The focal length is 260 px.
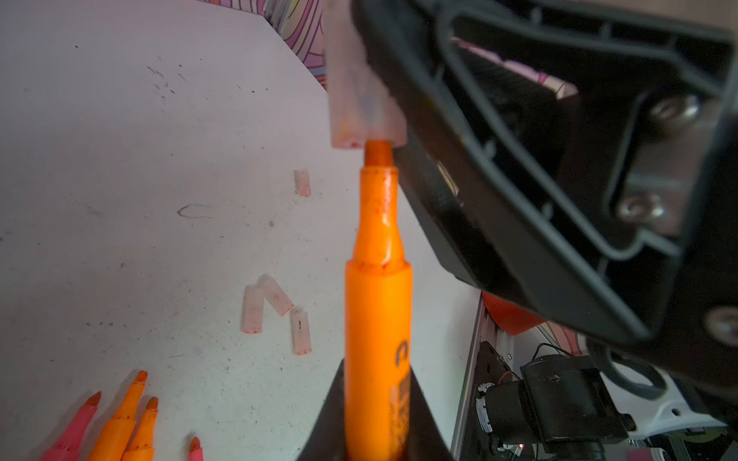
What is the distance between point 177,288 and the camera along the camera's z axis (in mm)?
222

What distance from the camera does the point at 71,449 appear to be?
0.484 ft

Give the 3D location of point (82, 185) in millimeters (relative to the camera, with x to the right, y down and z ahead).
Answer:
(-237, -35, 218)

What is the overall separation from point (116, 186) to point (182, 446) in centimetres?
20.6

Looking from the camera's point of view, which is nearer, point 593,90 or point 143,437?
point 593,90

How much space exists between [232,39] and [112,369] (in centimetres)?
47.8

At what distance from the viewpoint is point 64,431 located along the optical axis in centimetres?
15.0

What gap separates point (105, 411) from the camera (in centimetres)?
16.8

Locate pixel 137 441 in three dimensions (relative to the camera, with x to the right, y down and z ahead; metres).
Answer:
(-0.142, 0.120, 0.163)

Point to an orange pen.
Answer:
[378,320]

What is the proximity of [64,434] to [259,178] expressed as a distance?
0.816 feet

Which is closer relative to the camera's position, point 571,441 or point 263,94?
point 571,441

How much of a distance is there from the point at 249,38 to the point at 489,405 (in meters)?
0.67

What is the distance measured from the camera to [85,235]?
0.668ft

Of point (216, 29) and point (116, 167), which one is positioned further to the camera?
point (216, 29)

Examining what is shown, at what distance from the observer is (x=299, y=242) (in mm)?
318

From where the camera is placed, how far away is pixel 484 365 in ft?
1.32

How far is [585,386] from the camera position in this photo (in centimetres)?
25.9
